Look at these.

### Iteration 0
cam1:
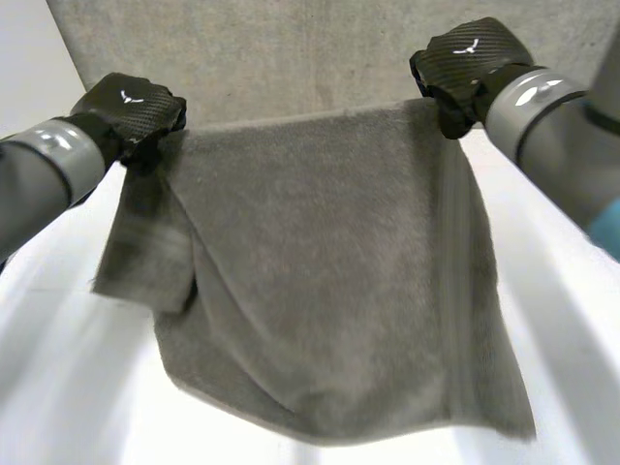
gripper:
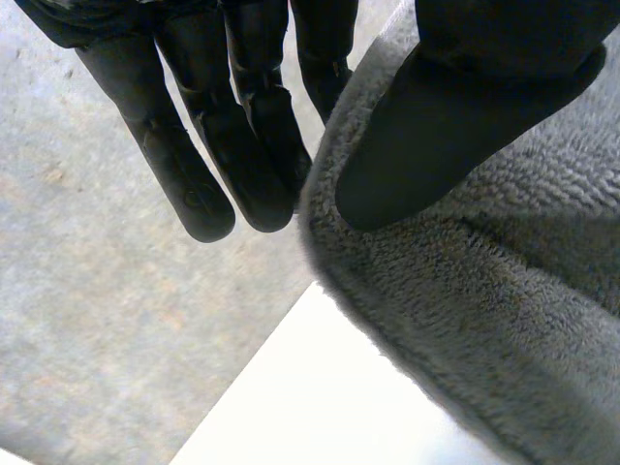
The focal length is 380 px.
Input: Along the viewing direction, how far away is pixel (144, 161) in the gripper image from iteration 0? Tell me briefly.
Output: Around 0.574 metres.

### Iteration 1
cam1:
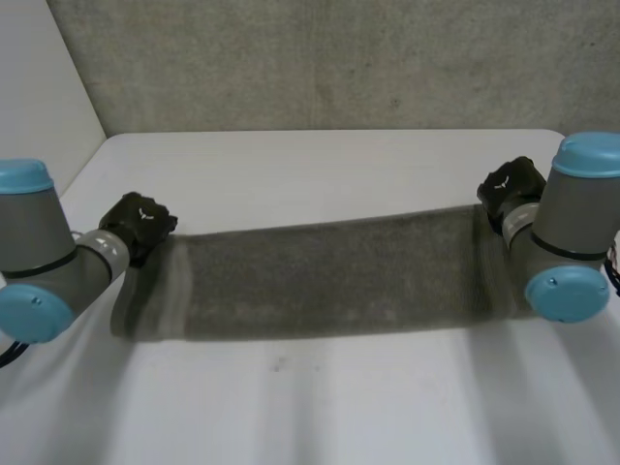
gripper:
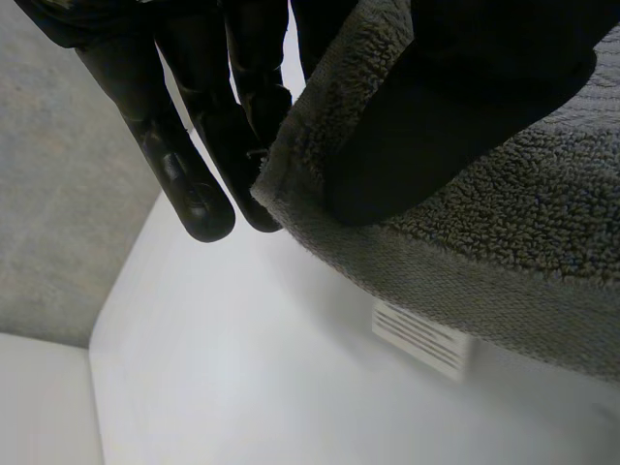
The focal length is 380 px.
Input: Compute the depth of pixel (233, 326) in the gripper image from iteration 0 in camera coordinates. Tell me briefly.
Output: I'd estimate 0.646 metres.
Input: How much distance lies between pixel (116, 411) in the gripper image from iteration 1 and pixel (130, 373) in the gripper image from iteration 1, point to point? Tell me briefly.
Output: approx 0.039 metres
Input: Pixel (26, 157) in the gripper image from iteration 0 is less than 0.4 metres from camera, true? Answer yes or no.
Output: No
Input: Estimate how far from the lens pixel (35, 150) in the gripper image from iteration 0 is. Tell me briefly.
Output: It's about 0.515 metres away.
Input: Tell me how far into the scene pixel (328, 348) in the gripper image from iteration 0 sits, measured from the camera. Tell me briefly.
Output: Roughly 0.532 metres from the viewpoint.
